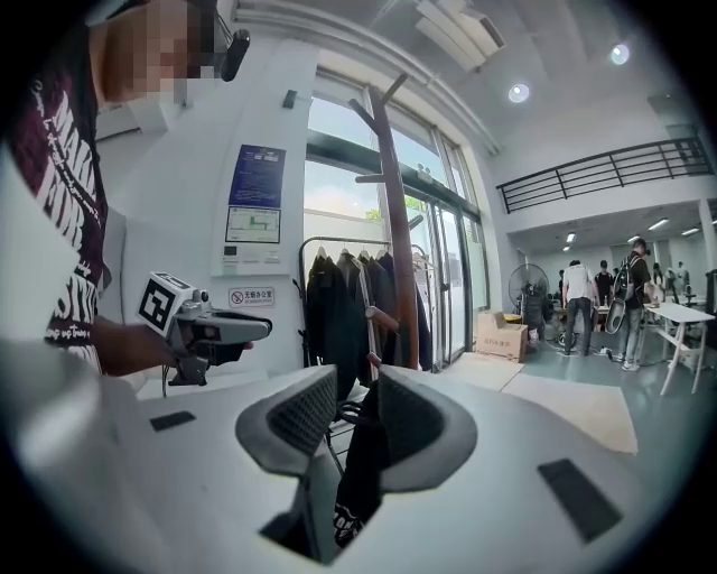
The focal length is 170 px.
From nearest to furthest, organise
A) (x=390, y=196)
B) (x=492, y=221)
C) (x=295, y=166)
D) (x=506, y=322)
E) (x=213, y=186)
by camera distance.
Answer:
(x=390, y=196), (x=213, y=186), (x=295, y=166), (x=506, y=322), (x=492, y=221)

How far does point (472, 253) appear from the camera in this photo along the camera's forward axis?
2.76 metres

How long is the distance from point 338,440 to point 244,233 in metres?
1.49

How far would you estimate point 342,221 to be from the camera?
1493mm

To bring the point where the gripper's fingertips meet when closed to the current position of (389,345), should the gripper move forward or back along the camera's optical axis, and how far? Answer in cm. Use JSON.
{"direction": "forward", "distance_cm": 14.8}

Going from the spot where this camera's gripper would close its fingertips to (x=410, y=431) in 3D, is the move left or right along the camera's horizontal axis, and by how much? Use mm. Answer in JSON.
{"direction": "right", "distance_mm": 35}

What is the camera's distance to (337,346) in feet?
2.57

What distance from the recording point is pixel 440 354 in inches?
82.27

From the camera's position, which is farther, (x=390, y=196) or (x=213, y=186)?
(x=213, y=186)

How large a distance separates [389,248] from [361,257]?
255mm

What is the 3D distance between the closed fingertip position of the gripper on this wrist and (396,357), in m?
0.17

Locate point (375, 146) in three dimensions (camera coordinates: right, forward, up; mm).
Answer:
(215, 1713, 1697)

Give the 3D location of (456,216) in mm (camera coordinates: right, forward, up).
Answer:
(1680, 2538, 1173)

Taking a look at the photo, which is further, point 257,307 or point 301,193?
point 301,193

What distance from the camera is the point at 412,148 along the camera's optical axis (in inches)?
89.71

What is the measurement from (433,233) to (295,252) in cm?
185.4

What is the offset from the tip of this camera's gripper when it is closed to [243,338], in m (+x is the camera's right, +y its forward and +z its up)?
(-0.154, 0.099, -0.021)

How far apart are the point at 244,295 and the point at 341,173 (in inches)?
57.55

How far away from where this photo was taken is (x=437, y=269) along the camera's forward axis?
6.849ft

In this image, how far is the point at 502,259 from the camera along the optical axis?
288.7 cm

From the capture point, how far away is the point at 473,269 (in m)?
2.74

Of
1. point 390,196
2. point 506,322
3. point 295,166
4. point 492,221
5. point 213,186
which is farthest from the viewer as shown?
point 492,221

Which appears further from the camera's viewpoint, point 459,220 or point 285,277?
point 459,220

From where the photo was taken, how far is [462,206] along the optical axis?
259.3cm

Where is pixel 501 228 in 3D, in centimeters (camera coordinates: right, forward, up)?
(323.8, 304.5, 129.9)

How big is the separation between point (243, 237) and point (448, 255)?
8.103ft

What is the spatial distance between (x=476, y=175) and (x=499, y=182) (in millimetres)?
1193
